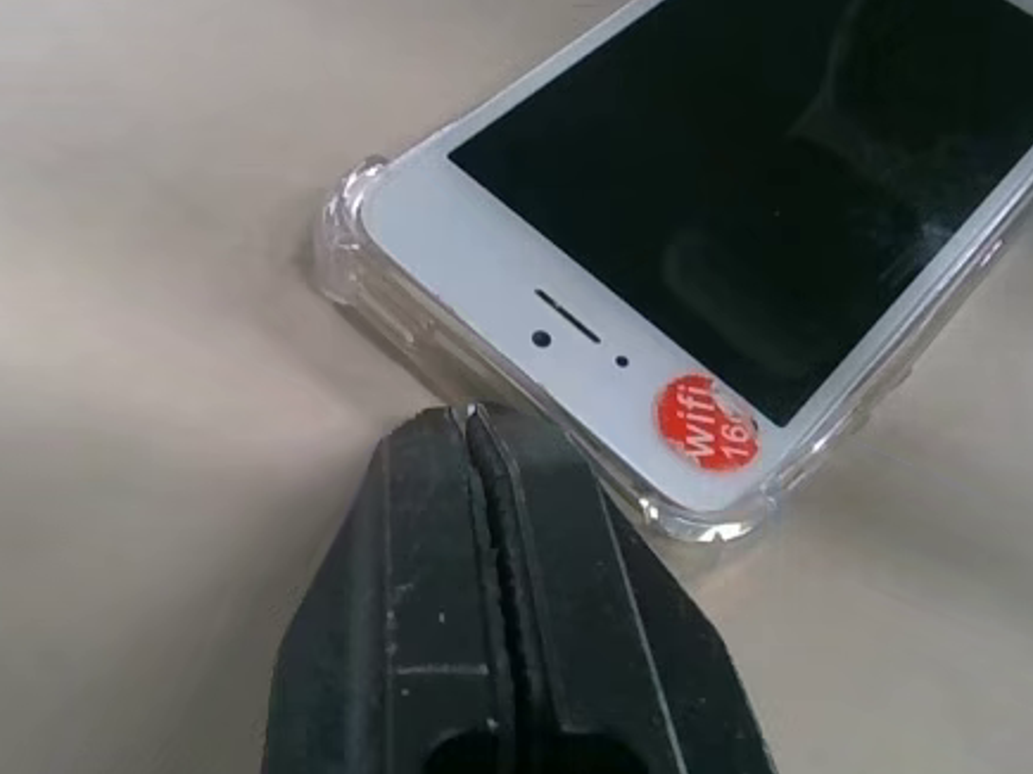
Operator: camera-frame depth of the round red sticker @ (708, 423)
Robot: Around 0.101 metres
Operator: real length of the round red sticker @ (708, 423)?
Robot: Around 0.012 metres
